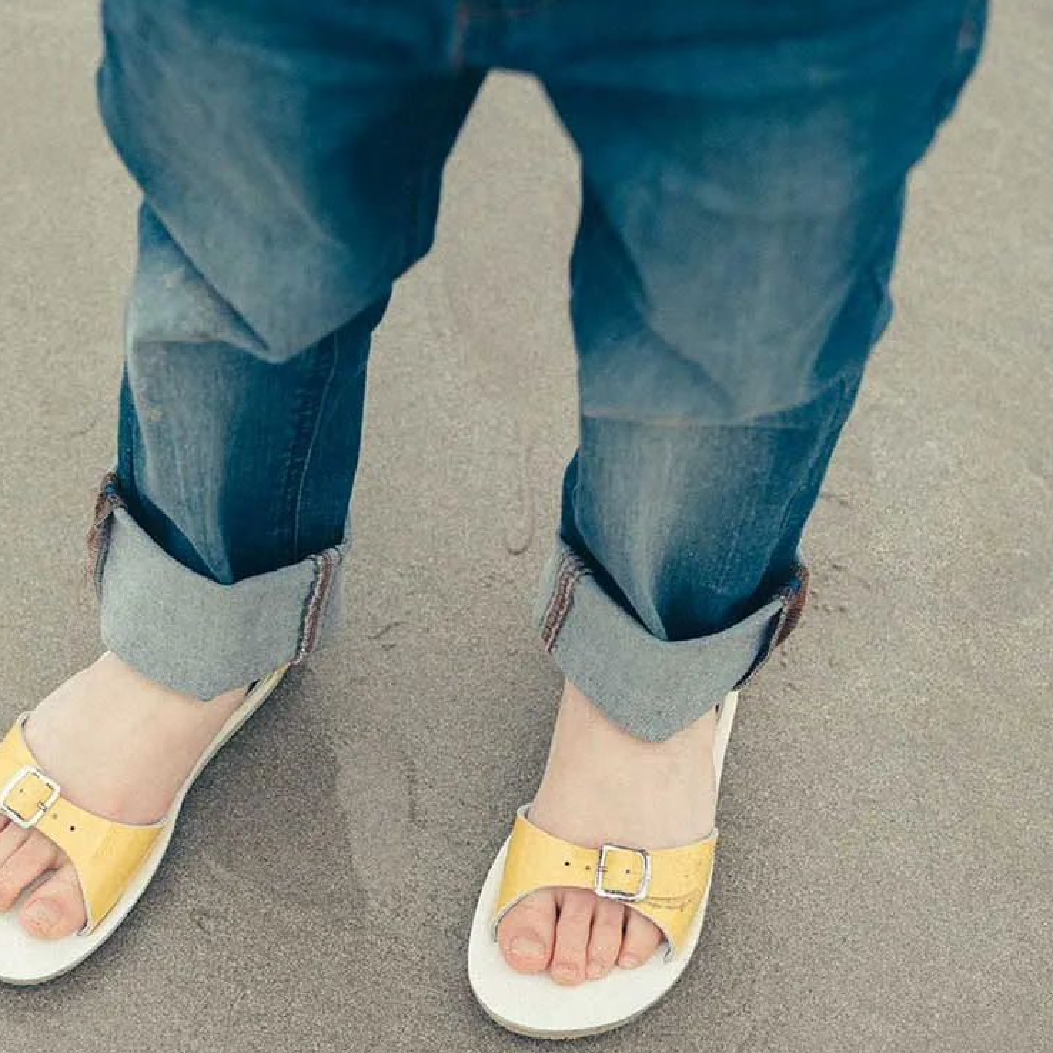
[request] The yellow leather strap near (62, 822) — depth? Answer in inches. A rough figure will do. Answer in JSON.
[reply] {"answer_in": 29}
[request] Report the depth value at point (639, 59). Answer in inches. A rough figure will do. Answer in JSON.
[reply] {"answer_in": 20}
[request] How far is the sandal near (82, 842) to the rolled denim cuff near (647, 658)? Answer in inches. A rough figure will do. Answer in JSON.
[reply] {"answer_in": 7}
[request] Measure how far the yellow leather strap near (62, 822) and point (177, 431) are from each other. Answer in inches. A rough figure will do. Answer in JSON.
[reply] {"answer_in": 6}
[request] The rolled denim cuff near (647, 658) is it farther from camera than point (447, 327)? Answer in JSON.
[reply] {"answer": false}
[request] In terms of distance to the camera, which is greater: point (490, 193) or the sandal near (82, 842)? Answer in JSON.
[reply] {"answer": "point (490, 193)"}
